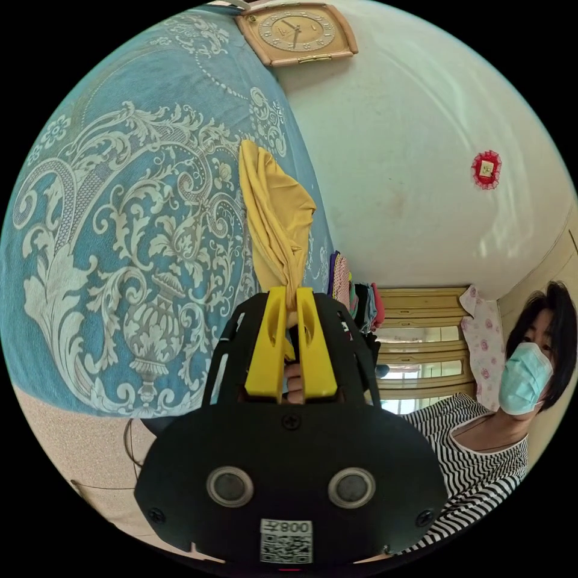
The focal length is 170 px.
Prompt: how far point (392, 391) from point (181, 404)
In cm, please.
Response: Approx. 254.8 centimetres

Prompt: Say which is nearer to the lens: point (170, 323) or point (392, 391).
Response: Point (170, 323)

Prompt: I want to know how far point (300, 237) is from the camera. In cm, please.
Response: Approx. 60.8 centimetres

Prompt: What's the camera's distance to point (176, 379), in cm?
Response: Approx. 20.3 centimetres

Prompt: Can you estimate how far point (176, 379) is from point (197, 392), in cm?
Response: Approx. 5.1 centimetres

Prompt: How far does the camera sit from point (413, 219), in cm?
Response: Approx. 122.5 centimetres

